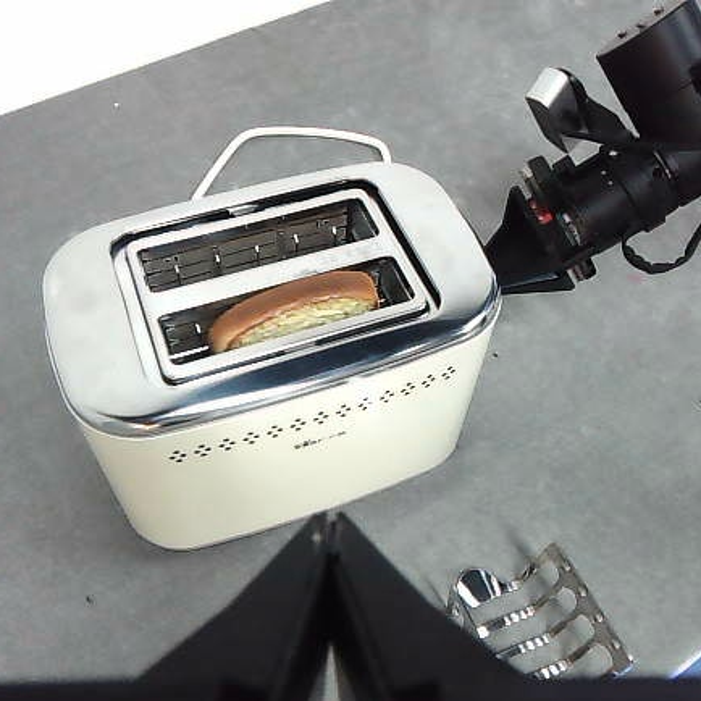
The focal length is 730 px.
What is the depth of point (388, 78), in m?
0.80
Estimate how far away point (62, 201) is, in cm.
69.7
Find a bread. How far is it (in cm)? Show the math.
Pixel: (307, 302)
Edges: (209, 330), (374, 284)
Apparent span = √((374 − 209)² + (330 − 284)²) = 171 px
Real span ≈ 9.6 cm
Distance = focal length × real span / apparent span = 730 × 9.6 / 171 = 41.0 cm
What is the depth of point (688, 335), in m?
0.61
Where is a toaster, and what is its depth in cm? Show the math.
Pixel: (246, 440)
Edges: (85, 437), (470, 228)
Apparent span = √((470 − 85)² + (437 − 228)²) = 438 px
Real span ≈ 24.5 cm
Distance = focal length × real span / apparent span = 730 × 24.5 / 438 = 40.8 cm
